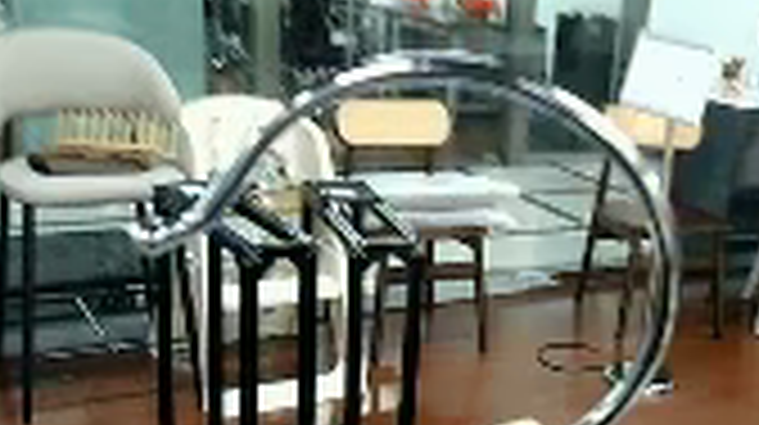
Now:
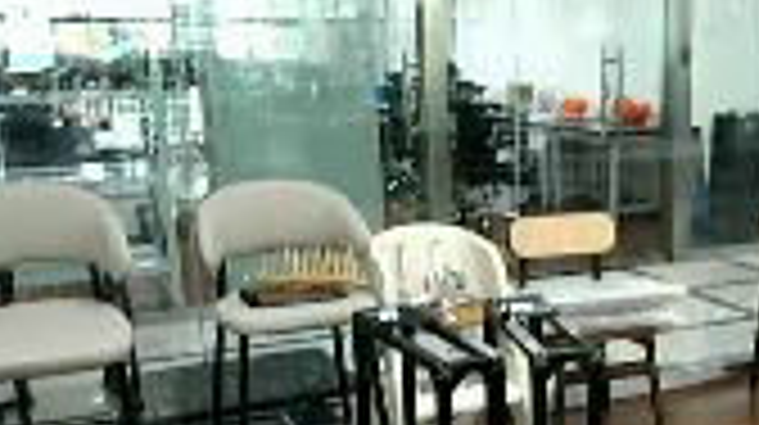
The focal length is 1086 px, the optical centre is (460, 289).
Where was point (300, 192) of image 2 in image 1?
[101, 49]
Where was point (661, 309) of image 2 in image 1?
[492, 210]
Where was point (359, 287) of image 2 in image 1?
[165, 160]
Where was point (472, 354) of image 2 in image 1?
[282, 239]
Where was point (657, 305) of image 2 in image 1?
[488, 205]
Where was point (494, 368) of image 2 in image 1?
[308, 255]
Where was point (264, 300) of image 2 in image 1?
[55, 168]
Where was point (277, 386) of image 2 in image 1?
[72, 268]
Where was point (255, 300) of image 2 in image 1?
[44, 167]
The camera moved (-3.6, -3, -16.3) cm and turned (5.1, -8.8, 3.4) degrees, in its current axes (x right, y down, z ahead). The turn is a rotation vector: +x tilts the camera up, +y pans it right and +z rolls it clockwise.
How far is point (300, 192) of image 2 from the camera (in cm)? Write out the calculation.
Same point in image 1: (101, 49)
Lens distortion: small
With the camera's turn undone = (101, 49) rotated by (-5.1, 8.8, -3.4) degrees = (272, 172)
Parallax in x = 272 − 300 = -28 px
Pixels from centre = 272 − 460 = -188 px
Depth = (focal length × move right − pixels from centre × move ahead) ÷ parallax = (1086 × (-3.6) − (-188) × (-16.3)) ÷ (-28) = (-3909.6 − 3064.4) ÷ (-28) = -6974 ÷ (-28) = 249.1 cm
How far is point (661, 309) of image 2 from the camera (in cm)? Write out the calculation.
Same point in image 1: (492, 210)
Lens distortion: small
With the camera's turn undone = (492, 210) rotated by (-5.1, 8.8, -3.4) degrees = (659, 300)
Parallax in y = 300 − 309 = -9 px, too small to triangulate
Estimated depth ≈ 298.6 cm
